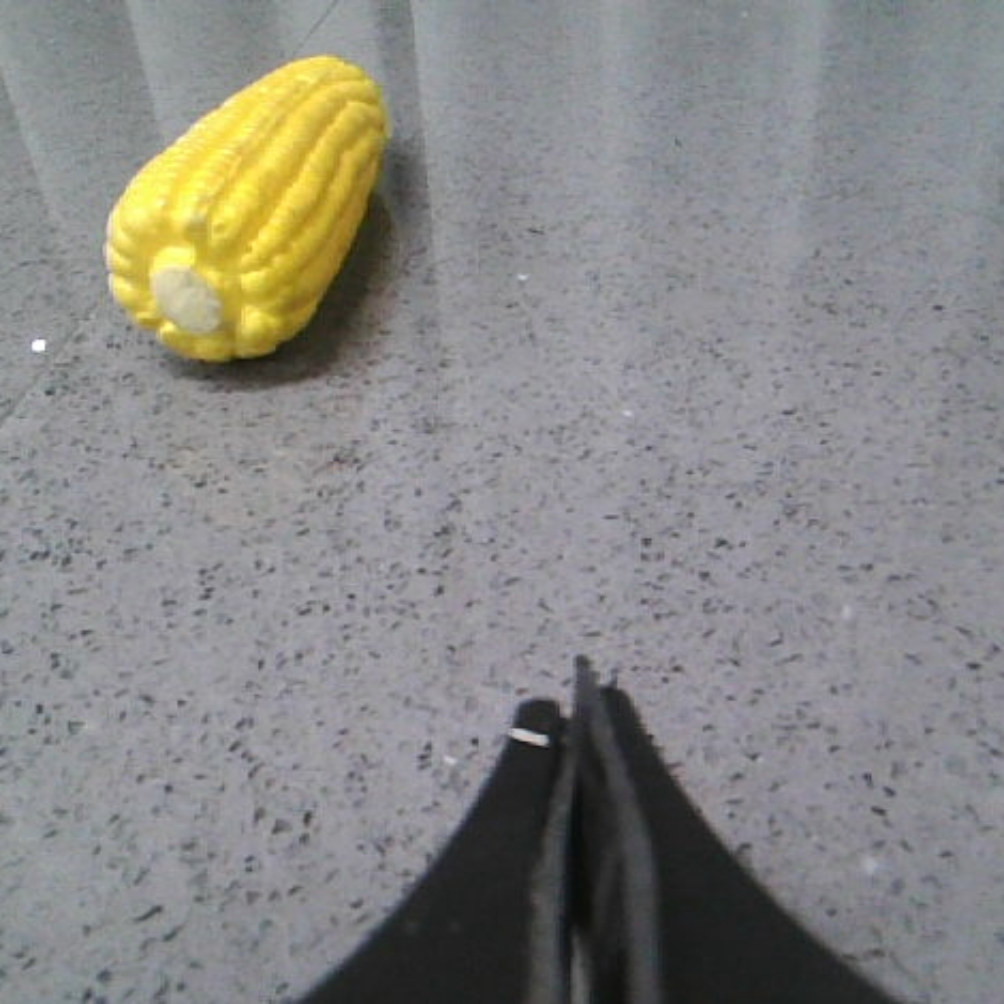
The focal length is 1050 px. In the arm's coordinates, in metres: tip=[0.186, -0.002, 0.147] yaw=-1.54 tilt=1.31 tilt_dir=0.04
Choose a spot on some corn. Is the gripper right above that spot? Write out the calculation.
Corn: pixel (270, 204)
Going straight down, the gripper lands at: (599, 982)
Offset right in the image: about -0.073 m
Offset up in the image: about 0.171 m
Image right, in the arm's axes = (cos(yaw), sin(yaw)) = (cos(-1.54), sin(-1.54)) = (0.031, -1.000)
Image up, in the arm's axes = (-sin(yaw), cos(yaw)) = (1.000, 0.031)
Move = offset right * image right + offset up * image up = -0.073 * (0.031, -1.000) + 0.171 * (1.000, 0.031) = (0.169, 0.078) m
New position = tip + move = (0.186, -0.002) + (0.169, 0.078) = (0.355, 0.076) m
Length of the move = sqrt(0.169^2 + 0.078^2) = 0.186 m
Lined up (within 0.02 m)? 0.186 >= 0.02, so no
